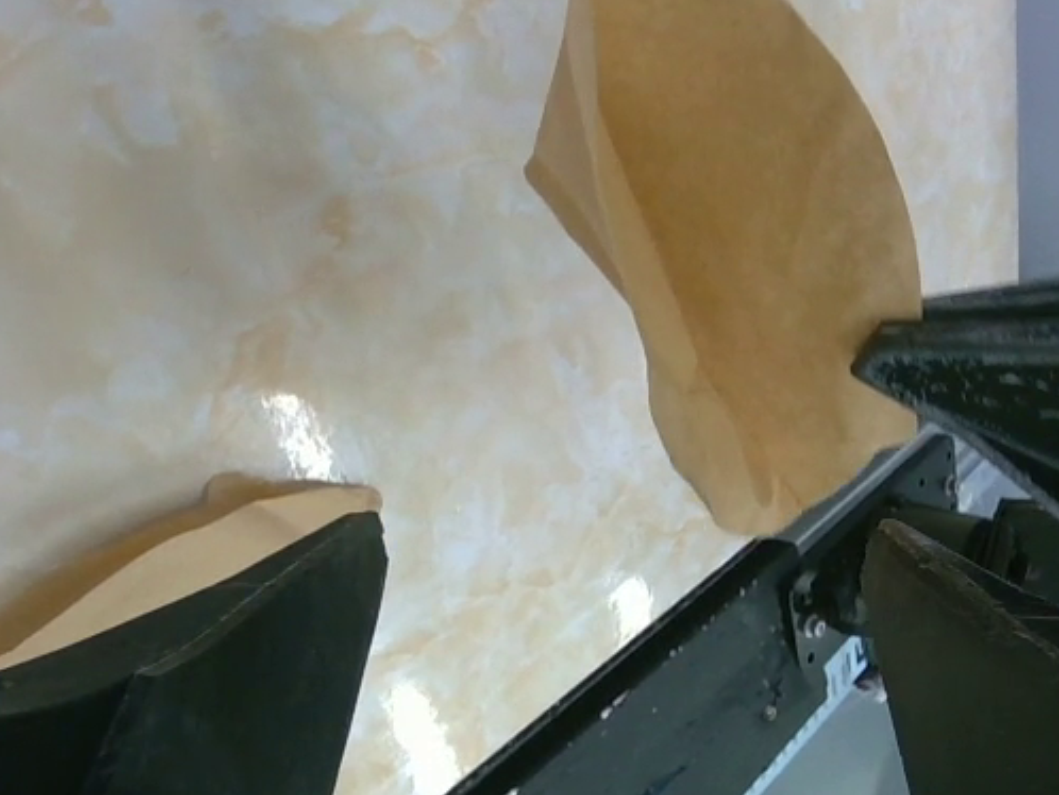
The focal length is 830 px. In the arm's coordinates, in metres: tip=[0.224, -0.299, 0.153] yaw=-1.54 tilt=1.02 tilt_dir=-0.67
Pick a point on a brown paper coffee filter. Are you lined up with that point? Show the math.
Brown paper coffee filter: pixel (713, 162)
Going straight down, the gripper lands at: (284, 449)
Gap right in the picture ≈ 0.017 m
Gap up in the picture ≈ 0.067 m
Picture right, in the arm's axes = (cos(yaw), sin(yaw)) = (cos(-1.54), sin(-1.54)) = (0.031, -1.000)
Picture up, in the arm's axes = (-sin(yaw), cos(yaw)) = (1.000, 0.031)
Move = gap right × picture right + gap up × picture up = 0.017 × (0.031, -1.000) + 0.067 × (1.000, 0.031) = (0.068, -0.015) m
New position = tip + move = (0.224, -0.299) + (0.068, -0.015) = (0.292, -0.314) m
Distance to move = √(0.068² + (-0.015)²) = 0.070 m
Lined up (within 0.02 m)? 0.070 ≥ 0.02, so no
